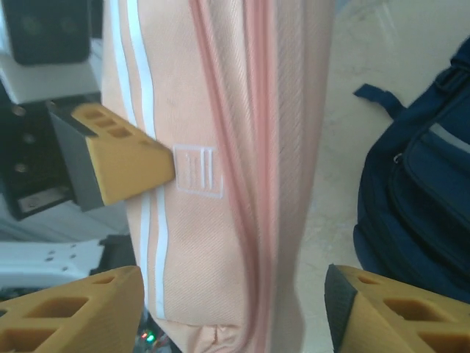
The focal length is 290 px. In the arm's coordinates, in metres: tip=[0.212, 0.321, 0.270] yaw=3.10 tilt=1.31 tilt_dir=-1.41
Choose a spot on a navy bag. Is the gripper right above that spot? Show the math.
Navy bag: pixel (418, 198)
Where the gripper would land: below the picture
Offset right in the picture ≈ 0.064 m
Offset up in the picture ≈ 0.129 m
Picture right, in the arm's axes = (cos(yaw), sin(yaw)) = (cos(3.10), sin(3.10)) = (-0.999, 0.042)
Picture up, in the arm's axes = (-sin(yaw), cos(yaw)) = (-0.042, -0.999)
Move = offset right × picture right + offset up × picture up = 0.064 × (-0.999, 0.042) + 0.129 × (-0.042, -0.999) = (-0.069, -0.126) m
New position = tip + move = (0.212, 0.321) + (-0.069, -0.126) = (0.143, 0.195) m
Length of the move = √((-0.069)² + (-0.126)²) = 0.144 m
Lined up (within 0.02 m)? 0.144 ≥ 0.02, so no
